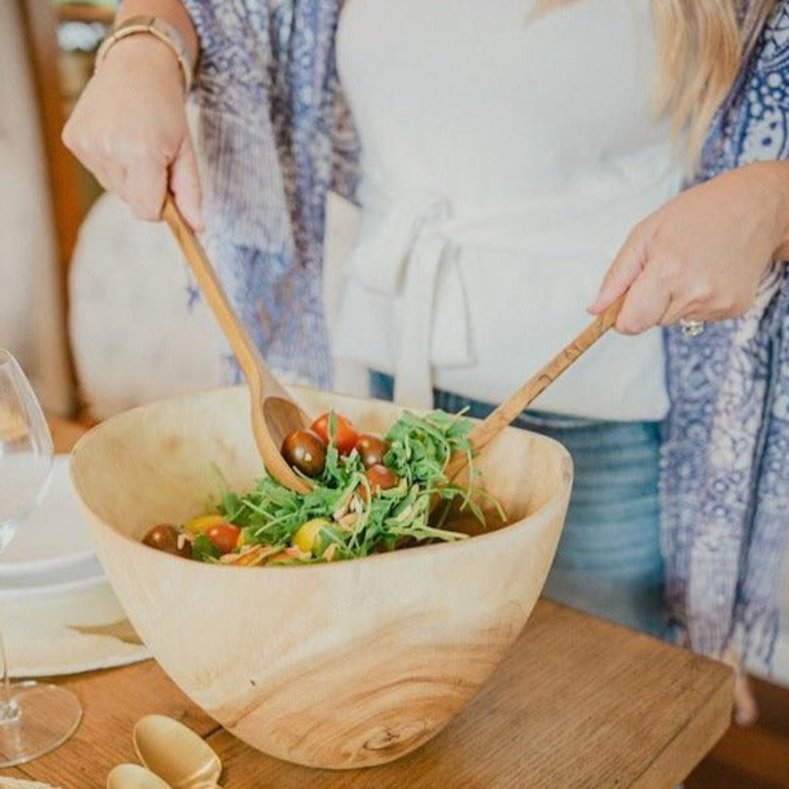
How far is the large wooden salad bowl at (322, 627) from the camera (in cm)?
66.0
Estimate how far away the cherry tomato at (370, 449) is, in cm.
82.7
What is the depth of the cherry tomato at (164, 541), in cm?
77.8
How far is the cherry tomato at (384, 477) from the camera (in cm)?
78.7
